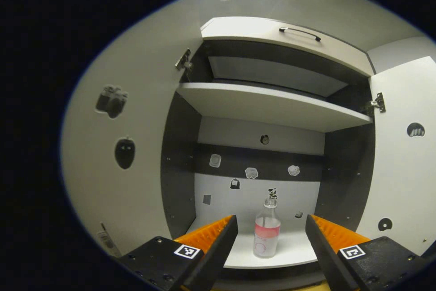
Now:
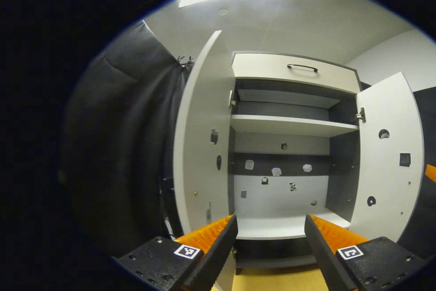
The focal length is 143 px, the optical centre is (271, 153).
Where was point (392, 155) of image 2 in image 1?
[427, 161]
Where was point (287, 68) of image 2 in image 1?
[278, 31]
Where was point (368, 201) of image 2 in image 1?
[381, 225]
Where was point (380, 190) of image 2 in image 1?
[401, 210]
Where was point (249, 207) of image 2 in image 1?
[214, 217]
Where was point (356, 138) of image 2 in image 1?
[367, 134]
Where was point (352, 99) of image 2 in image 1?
[364, 84]
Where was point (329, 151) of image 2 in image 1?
[323, 151]
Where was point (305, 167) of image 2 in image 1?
[290, 169]
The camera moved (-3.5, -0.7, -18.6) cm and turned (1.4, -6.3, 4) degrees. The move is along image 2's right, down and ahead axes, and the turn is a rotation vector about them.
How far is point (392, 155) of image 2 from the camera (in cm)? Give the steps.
Match in image 1: (427, 161)
Lens distortion: too large to triangulate
Depth by eye ~ 30.1 cm
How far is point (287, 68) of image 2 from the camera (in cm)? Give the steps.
Match in image 1: (278, 31)
Lens distortion: too large to triangulate
Depth by eye ~ 42.8 cm
